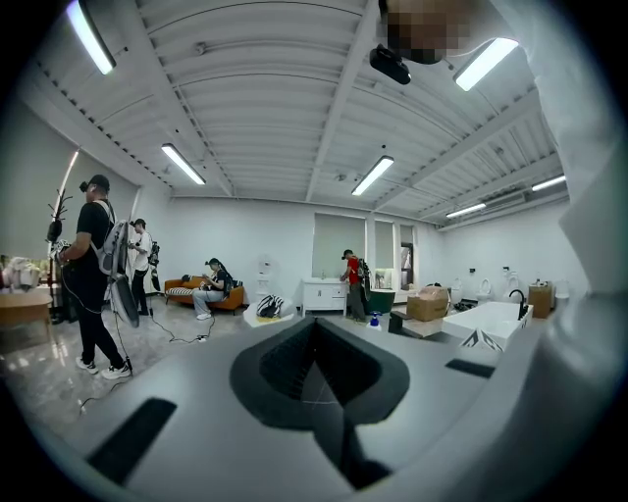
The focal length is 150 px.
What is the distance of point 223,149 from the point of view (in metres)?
1.904

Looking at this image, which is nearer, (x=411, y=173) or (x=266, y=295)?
(x=411, y=173)

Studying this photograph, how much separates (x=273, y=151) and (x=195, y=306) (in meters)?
3.016

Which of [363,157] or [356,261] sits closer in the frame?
[363,157]

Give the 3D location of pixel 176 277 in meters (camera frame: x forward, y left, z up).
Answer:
(2.898, 3.425, -0.768)

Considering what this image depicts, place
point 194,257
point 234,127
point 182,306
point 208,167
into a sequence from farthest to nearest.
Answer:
point 194,257
point 182,306
point 208,167
point 234,127

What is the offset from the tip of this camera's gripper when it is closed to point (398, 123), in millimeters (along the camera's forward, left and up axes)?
(1227, -1047, 1582)

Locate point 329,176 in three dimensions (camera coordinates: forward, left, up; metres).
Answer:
(2.722, -0.323, 1.382)

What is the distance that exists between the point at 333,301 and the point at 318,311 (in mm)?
441

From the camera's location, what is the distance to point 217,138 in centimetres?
165.8

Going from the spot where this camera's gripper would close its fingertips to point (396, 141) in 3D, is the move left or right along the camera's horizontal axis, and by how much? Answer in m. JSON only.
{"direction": "right", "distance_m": 1.167}

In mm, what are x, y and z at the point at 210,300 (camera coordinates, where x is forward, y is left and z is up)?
(2334, 1886, -983)

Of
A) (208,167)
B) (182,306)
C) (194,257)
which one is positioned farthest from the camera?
(194,257)

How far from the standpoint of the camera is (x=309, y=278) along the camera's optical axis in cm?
343.0

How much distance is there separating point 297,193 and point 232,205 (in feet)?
5.515

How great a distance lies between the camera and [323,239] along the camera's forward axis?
3704 millimetres

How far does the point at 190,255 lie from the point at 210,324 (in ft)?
6.518

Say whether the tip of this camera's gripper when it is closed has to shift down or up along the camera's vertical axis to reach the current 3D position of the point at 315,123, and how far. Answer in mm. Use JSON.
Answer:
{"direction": "up", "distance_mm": 1610}

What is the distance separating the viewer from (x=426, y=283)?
3.988 meters

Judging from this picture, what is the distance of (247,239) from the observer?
3366mm

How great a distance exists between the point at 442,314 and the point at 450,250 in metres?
2.777

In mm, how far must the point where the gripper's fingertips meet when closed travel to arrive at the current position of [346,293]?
3203

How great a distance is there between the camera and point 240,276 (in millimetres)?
3245

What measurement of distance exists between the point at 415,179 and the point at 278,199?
2952 mm

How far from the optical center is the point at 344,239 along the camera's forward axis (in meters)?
3.815

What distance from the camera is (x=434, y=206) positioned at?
3.379 metres
